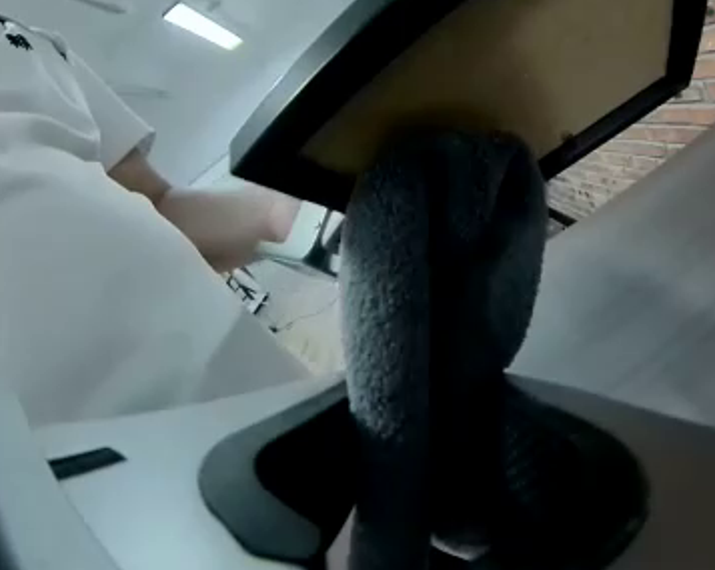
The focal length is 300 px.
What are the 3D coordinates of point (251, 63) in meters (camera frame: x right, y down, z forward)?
(-1.517, -2.754, 3.304)

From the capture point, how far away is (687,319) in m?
0.186

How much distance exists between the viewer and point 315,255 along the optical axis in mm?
188

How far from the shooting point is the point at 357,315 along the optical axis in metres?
0.075

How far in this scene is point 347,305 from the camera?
7.7 centimetres

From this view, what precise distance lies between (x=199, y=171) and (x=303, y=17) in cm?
251.9

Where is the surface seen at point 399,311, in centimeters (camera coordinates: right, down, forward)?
(1.0, 0.6, 7.2)

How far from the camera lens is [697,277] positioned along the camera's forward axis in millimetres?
197

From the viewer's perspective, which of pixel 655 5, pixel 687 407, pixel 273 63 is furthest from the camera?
pixel 273 63

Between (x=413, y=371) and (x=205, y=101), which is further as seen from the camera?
(x=205, y=101)

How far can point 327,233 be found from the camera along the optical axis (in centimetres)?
18.2

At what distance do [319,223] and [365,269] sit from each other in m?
0.118

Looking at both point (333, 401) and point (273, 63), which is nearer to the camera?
point (333, 401)

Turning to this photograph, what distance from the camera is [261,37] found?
3034 millimetres

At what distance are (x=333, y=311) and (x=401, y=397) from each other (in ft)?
9.690

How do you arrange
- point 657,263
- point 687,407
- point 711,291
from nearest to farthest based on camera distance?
point 687,407 < point 711,291 < point 657,263

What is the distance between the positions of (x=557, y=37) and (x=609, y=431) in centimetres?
10.1

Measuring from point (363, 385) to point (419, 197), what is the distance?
0.049 metres

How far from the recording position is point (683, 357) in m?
0.173

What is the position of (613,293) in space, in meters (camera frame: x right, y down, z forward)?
(0.294, 0.021, 0.277)

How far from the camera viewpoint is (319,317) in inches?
121.41
